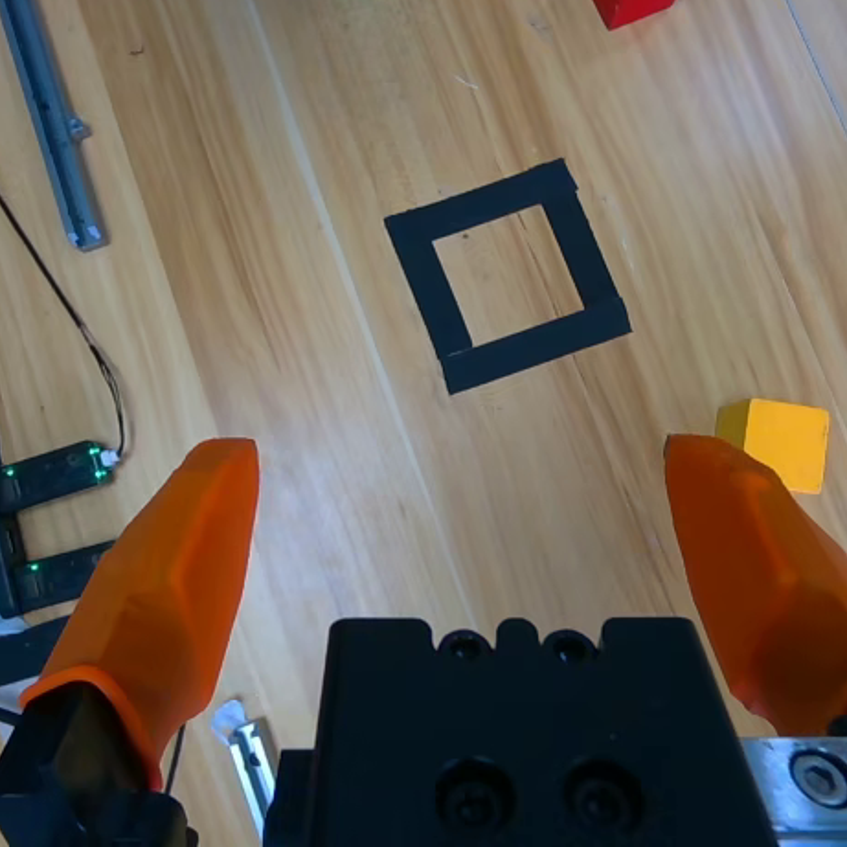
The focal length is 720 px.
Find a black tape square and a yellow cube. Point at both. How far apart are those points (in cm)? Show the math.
Black tape square: pixel (469, 364), depth ≈ 37.7 cm
Yellow cube: pixel (785, 434), depth ≈ 33.4 cm
Difference in the image plane ≈ 15.0 cm
Depth difference = 37.7 - 33.4 = 4.3 cm
Total distance = sqrt(difference in the image plane^2 + depth difference^2) = sqrt(15.0^2 + 4.3^2) = 15.6 cm
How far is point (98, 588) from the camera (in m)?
0.102
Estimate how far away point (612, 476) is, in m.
0.371
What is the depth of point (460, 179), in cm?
38.8
